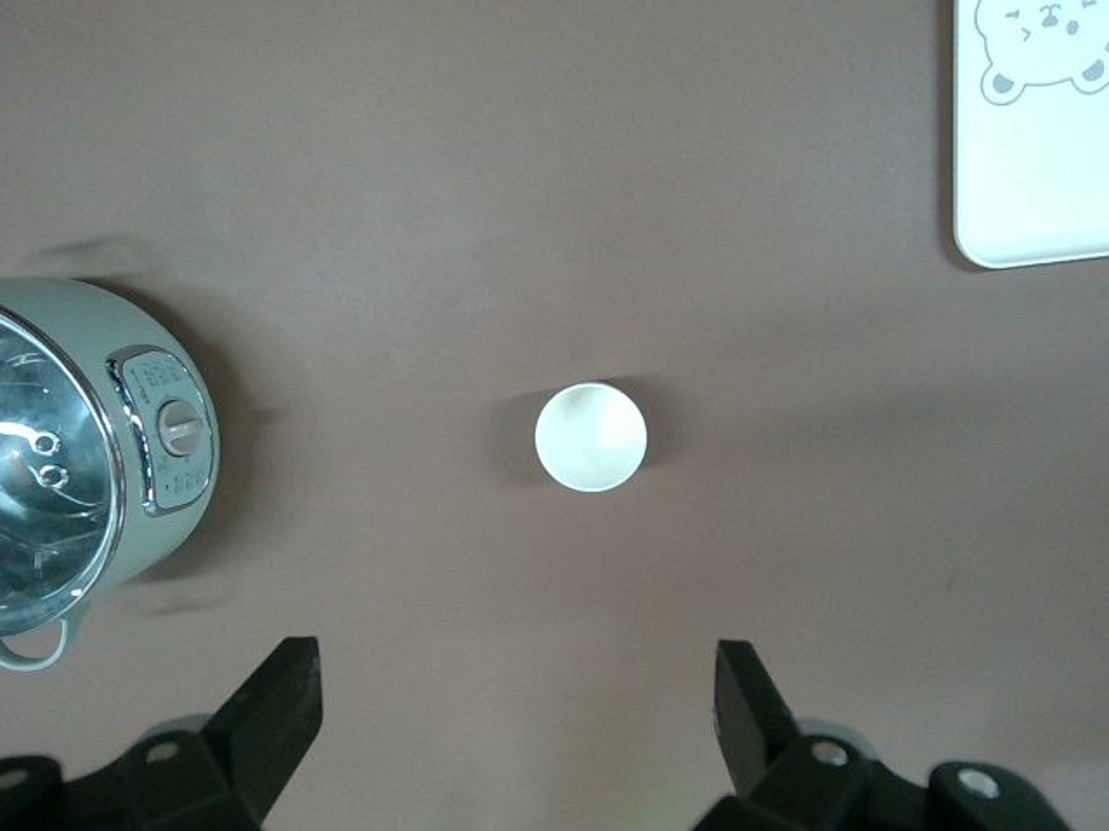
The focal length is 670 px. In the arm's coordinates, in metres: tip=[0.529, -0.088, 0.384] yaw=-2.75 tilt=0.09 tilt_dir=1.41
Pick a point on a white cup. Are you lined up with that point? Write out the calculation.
White cup: at (591, 428)
Where the gripper would land: (567, 434)
Gap right in the picture: about 0.017 m
Gap up in the picture: about 0.003 m
Picture right, in the arm's axes = (cos(yaw), sin(yaw)) = (cos(-2.75), sin(-2.75)) = (-0.924, -0.382)
Picture up, in the arm's axes = (-sin(yaw), cos(yaw)) = (0.382, -0.924)
Move = gap right * picture right + gap up * picture up = 0.017 * (-0.924, -0.382) + 0.003 * (0.382, -0.924) = (-0.015, -0.009) m
New position = tip + move = (0.529, -0.088) + (-0.015, -0.009) = (0.514, -0.097) m
Length of the move = sqrt((-0.015)^2 + (-0.009)^2) = 0.017 m
Lined up (within 0.02 m)? 0.017 < 0.02, so yes
